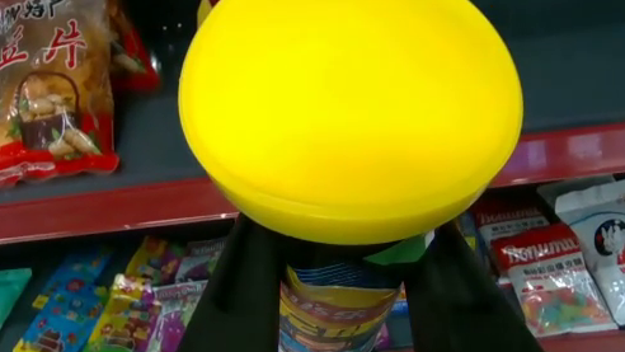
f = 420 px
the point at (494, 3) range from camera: 19.1 inches
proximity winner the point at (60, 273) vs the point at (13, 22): The point at (13, 22)
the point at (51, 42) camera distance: 15.8 inches
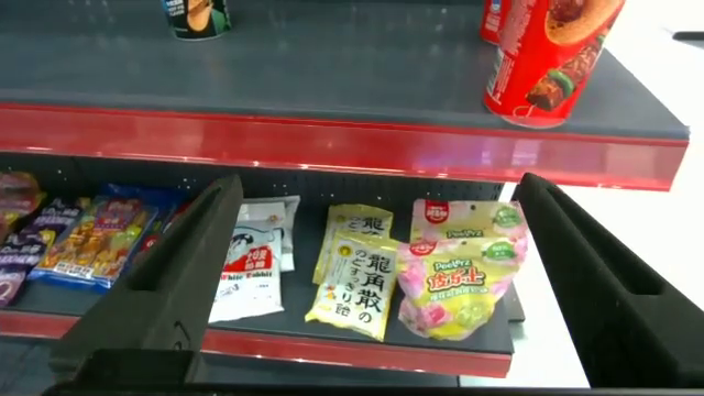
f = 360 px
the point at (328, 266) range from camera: 25.8 inches
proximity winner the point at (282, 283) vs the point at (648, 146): The point at (648, 146)
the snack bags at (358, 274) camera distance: 25.2 inches
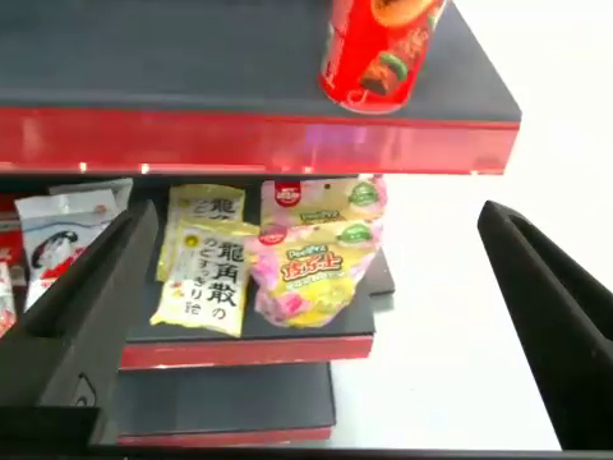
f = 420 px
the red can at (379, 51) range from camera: 9.8 inches
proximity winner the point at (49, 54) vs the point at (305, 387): The point at (49, 54)
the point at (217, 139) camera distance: 10.7 inches
